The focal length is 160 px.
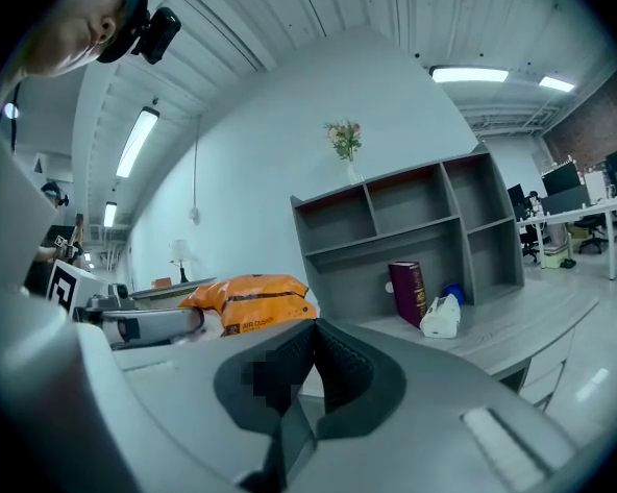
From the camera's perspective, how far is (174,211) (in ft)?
4.472

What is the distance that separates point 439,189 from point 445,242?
0.223 m

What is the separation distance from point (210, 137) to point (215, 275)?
1.246 metres

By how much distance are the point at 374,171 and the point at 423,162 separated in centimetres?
23.4

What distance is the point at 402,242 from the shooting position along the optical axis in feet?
1.963

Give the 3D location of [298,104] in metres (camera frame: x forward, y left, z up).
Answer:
(0.802, 0.075, 0.901)

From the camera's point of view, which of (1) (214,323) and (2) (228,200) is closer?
(1) (214,323)

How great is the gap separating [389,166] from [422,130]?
0.271 m

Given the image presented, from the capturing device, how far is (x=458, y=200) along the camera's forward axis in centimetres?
49.1

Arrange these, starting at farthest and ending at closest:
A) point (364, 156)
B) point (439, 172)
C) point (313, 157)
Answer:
point (313, 157), point (364, 156), point (439, 172)

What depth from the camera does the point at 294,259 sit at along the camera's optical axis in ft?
2.661

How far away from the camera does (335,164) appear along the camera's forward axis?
0.724m

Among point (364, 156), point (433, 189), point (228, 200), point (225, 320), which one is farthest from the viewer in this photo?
point (228, 200)

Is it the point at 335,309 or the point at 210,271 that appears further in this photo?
the point at 210,271

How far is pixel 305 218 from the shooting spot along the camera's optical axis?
2.466 feet

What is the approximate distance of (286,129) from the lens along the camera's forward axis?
0.836m

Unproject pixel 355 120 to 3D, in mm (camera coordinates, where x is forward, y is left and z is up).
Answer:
(671, -240, 662)

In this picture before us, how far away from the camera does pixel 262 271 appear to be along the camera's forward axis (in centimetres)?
89.5

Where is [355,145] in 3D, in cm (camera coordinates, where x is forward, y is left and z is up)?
(59.4, -20.1, 43.9)

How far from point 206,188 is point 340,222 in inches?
44.12

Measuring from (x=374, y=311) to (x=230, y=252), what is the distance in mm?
924

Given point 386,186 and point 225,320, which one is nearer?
point 225,320

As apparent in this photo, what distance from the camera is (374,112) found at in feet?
2.067
